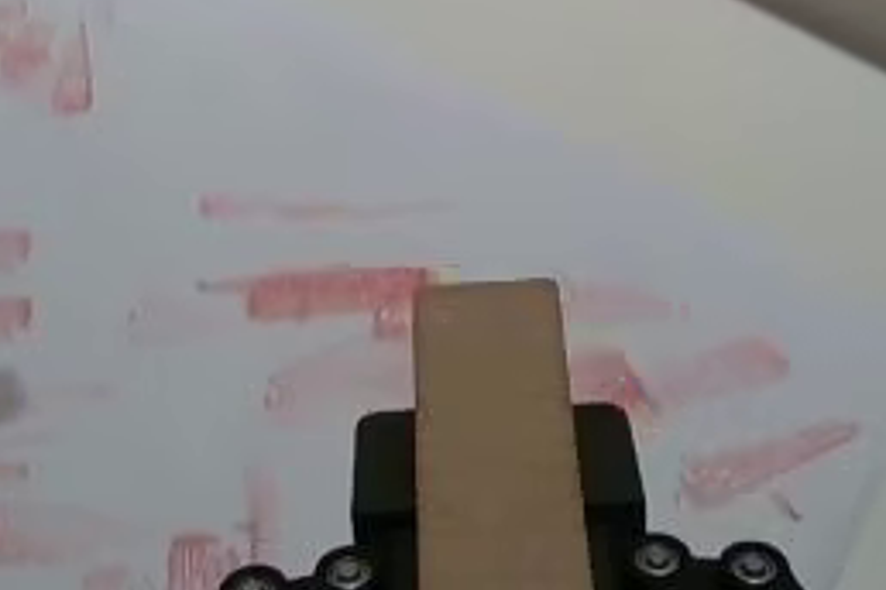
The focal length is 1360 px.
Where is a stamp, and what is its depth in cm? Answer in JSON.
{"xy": [496, 464], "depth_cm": 14.7}
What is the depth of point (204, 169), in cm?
31.1
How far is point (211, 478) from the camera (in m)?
0.260
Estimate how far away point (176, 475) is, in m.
0.260
